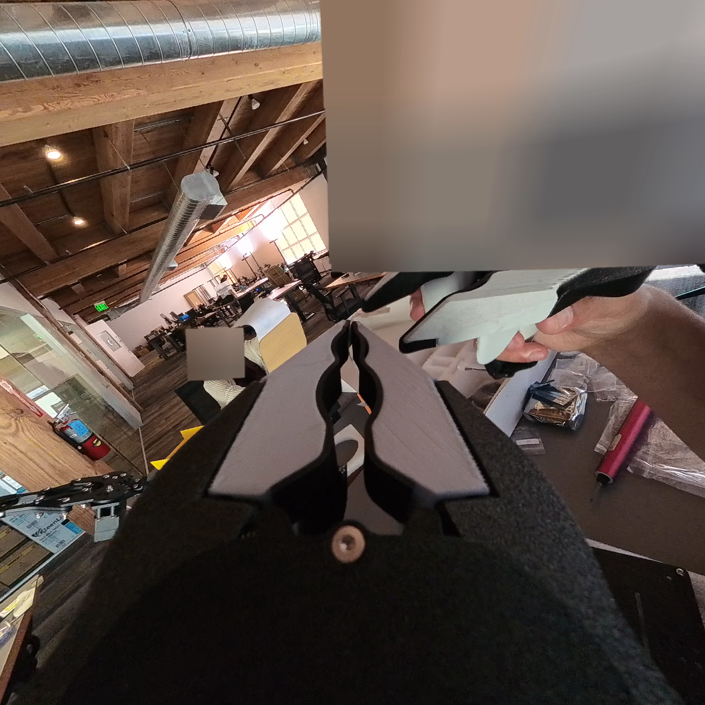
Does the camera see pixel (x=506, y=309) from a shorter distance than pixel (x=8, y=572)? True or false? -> true
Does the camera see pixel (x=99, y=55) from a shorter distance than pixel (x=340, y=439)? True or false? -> false
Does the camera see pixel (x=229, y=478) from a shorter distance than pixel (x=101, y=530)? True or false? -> true
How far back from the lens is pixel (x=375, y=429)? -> 7.8 centimeters
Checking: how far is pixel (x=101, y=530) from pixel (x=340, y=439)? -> 43.7 centimeters
